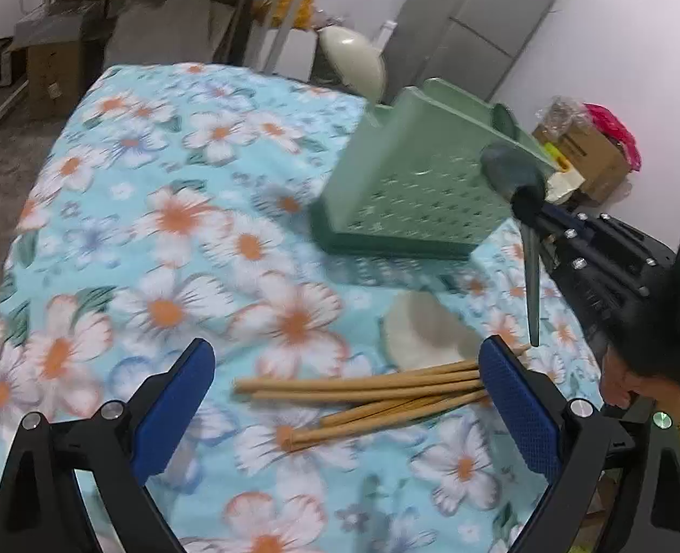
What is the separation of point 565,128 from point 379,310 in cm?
157.5

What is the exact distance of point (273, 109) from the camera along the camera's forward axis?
1.084 feet

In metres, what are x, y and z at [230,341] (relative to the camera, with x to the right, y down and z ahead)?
(-0.059, 0.036, 0.172)

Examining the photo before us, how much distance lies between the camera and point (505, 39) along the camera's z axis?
146.3 centimetres

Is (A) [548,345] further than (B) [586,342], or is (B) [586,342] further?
(B) [586,342]

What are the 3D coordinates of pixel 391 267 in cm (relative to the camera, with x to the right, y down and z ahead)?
(4.3, -0.8, 27.7)

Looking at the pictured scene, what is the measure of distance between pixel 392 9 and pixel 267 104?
84.23 inches

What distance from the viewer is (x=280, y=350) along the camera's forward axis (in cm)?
18.5

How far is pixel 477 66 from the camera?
1621mm

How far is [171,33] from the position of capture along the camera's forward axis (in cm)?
93.8

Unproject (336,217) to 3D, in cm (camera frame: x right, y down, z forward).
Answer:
(-0.3, -4.4, 24.4)

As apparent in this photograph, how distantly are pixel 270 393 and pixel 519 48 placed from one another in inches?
93.14

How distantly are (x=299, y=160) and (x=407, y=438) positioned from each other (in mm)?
251

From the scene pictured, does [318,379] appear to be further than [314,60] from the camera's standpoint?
No

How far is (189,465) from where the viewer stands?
12.3 cm

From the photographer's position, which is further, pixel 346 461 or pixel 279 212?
pixel 279 212

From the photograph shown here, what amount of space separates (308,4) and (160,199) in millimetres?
1870

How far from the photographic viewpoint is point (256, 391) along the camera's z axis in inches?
6.42

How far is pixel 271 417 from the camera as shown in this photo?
0.160 meters

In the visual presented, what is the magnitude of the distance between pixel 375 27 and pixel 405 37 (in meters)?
0.275

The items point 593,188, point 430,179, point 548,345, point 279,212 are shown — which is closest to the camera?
point 430,179

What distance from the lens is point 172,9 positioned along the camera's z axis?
870 mm

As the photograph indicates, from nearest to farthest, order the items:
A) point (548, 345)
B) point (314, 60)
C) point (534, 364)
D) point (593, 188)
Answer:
point (534, 364) < point (548, 345) < point (593, 188) < point (314, 60)
